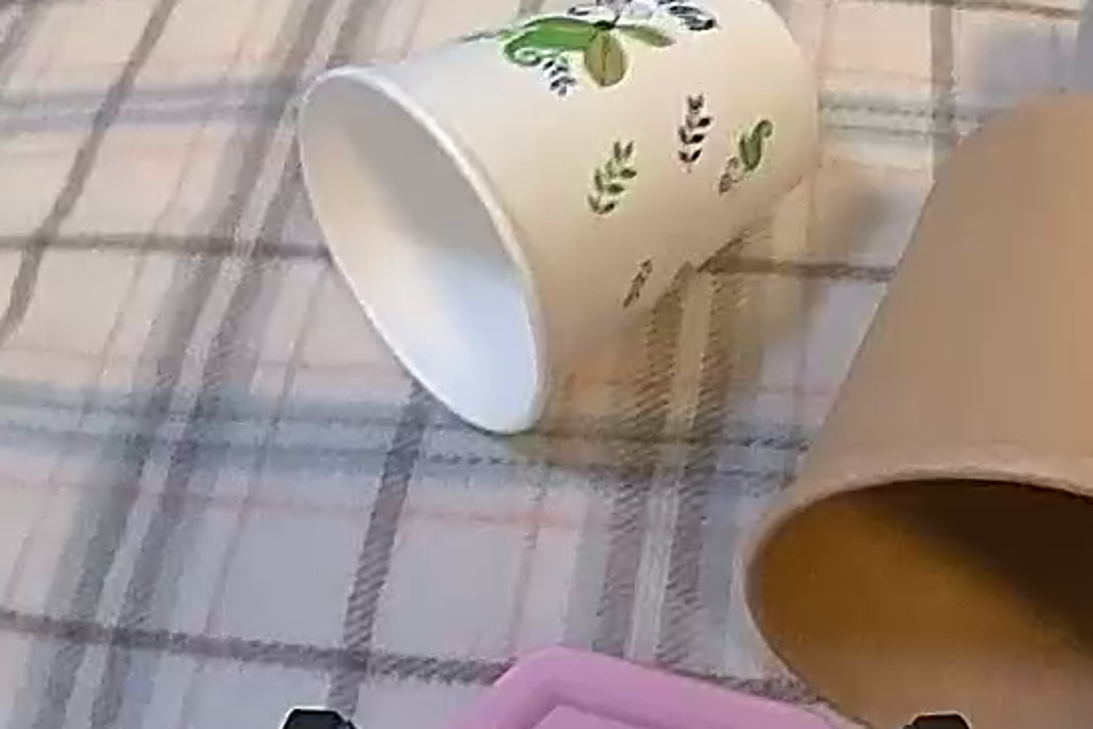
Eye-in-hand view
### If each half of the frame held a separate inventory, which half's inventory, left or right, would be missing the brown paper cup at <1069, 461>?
left

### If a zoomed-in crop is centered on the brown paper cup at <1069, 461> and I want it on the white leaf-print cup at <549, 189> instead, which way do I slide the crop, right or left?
left

